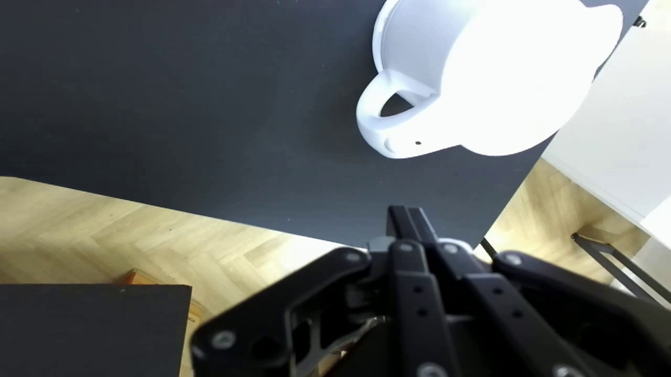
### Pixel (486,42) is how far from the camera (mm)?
265

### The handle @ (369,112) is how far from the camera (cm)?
37

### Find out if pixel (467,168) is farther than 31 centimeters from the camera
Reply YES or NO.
YES

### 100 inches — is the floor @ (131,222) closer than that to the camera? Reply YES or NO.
YES

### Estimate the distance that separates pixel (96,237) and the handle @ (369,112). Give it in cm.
133

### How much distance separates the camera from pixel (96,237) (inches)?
53

